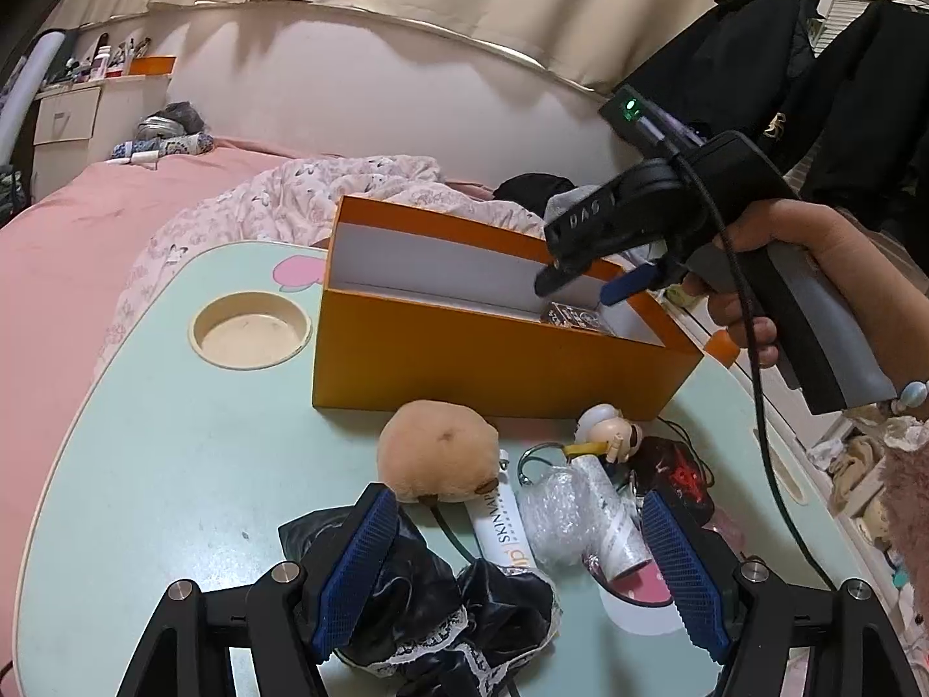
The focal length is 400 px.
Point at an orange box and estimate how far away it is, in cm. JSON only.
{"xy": [481, 354], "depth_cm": 20.5}
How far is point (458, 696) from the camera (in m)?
0.10
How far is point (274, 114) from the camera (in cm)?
87.8
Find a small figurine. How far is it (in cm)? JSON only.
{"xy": [611, 432], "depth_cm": 21.0}
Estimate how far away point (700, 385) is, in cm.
41.1
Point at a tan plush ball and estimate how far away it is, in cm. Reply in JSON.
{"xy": [442, 452], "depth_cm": 15.6}
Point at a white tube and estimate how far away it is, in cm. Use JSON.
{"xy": [500, 523], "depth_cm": 16.6}
